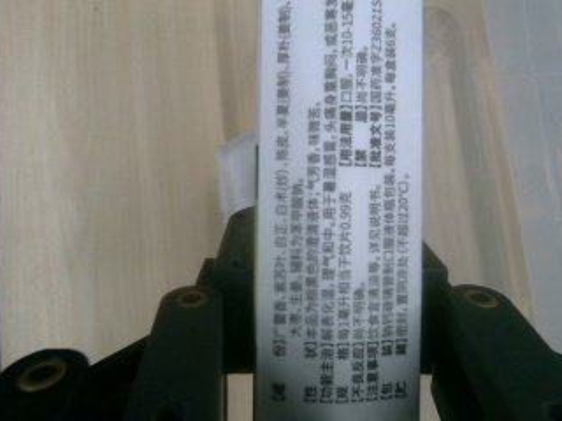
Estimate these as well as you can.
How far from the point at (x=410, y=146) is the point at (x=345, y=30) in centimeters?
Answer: The distance separating the point at (x=345, y=30) and the point at (x=410, y=146) is roughly 2.5 centimetres.
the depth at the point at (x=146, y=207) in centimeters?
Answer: The camera sees the point at (x=146, y=207) at a depth of 29.8 centimetres.
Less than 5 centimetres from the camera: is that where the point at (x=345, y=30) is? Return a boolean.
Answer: false
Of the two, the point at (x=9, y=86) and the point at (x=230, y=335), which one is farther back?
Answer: In terms of distance to the camera, between the point at (x=9, y=86) and the point at (x=230, y=335) the larger belongs to the point at (x=9, y=86).
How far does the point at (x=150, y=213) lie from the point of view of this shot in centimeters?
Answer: Measured from the camera, the point at (x=150, y=213) is 29.8 centimetres away.
